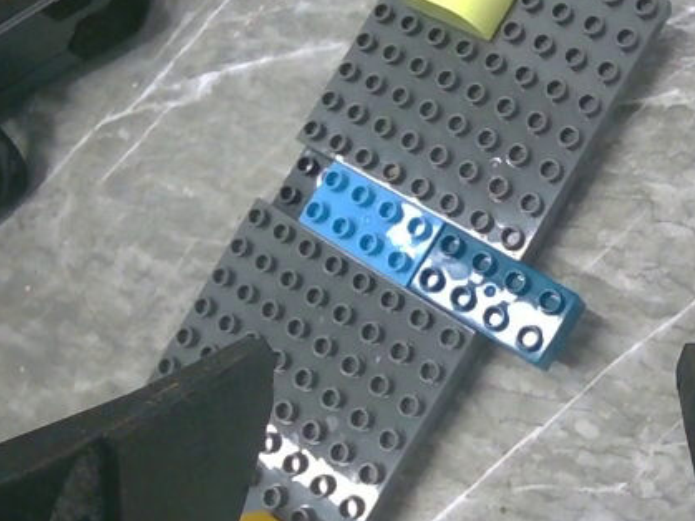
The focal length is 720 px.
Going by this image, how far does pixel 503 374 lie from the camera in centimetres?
30.1

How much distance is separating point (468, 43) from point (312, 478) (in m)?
0.199

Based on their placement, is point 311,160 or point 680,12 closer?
point 680,12

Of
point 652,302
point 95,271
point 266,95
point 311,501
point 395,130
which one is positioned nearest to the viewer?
point 652,302

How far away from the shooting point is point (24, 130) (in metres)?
0.465

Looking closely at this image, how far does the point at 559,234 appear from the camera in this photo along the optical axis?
30.2 centimetres

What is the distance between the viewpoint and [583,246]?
296 mm

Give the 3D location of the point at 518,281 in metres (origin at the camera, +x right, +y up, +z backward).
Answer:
(0.067, -0.008, -0.275)

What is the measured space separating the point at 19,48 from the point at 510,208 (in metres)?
0.283

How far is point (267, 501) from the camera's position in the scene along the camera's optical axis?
1.031 feet

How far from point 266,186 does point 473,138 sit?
11.8 cm

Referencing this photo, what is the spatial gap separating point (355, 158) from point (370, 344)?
8.5 cm

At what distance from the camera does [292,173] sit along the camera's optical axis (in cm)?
36.1

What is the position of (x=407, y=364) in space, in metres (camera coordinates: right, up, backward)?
(0.025, -0.043, -0.301)

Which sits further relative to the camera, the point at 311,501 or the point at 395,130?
the point at 395,130

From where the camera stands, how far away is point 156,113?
1.385ft

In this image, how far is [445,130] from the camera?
317 mm

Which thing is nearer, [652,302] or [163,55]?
[652,302]

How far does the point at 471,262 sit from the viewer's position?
283 mm

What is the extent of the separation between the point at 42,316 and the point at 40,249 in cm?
3.8

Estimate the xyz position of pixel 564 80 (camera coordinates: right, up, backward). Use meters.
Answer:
(0.092, 0.077, -0.295)

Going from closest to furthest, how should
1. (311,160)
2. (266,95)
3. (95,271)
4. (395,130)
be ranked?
(395,130) → (311,160) → (266,95) → (95,271)

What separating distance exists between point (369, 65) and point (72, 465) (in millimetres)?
280
